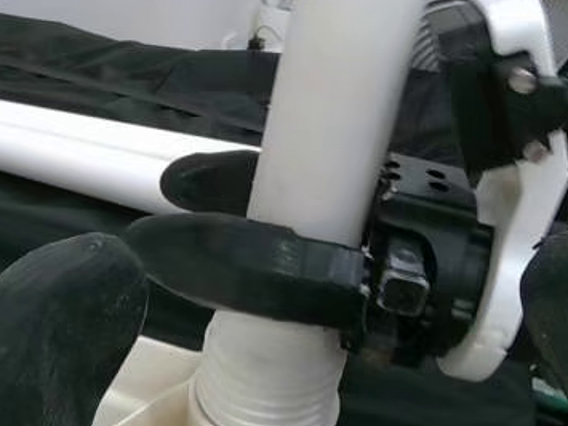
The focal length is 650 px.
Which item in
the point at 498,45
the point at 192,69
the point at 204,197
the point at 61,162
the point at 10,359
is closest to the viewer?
the point at 10,359

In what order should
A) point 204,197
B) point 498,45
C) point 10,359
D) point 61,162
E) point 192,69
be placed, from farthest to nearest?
point 192,69
point 61,162
point 204,197
point 498,45
point 10,359

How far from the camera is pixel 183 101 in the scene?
49.9 centimetres

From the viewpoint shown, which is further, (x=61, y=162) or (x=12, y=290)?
(x=61, y=162)

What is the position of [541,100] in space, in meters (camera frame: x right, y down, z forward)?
(0.066, -0.029, 0.166)

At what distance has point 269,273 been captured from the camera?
0.556 ft

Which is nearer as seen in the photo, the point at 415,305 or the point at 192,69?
the point at 415,305

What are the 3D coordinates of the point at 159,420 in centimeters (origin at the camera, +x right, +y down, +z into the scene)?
(-4.2, 7.0, 21.9)

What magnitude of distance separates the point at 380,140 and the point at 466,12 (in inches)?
1.59

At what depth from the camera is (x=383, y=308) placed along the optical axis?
0.18 m

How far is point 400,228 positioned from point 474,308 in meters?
0.03

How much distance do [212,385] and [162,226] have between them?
0.06 m

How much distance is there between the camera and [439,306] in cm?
18.1

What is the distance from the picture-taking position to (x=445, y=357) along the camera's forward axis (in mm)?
191

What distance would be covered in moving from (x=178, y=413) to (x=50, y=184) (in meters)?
0.19

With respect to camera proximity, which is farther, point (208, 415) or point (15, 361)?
point (208, 415)

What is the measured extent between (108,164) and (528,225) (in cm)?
24.7

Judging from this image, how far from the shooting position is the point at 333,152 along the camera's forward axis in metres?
0.18

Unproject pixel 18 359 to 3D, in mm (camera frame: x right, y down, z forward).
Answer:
(-27, 15, 64)

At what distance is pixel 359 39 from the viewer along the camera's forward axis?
16.8cm

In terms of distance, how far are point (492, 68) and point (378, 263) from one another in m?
0.06

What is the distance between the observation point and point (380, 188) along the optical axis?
19.4 centimetres

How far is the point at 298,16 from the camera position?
0.17 meters
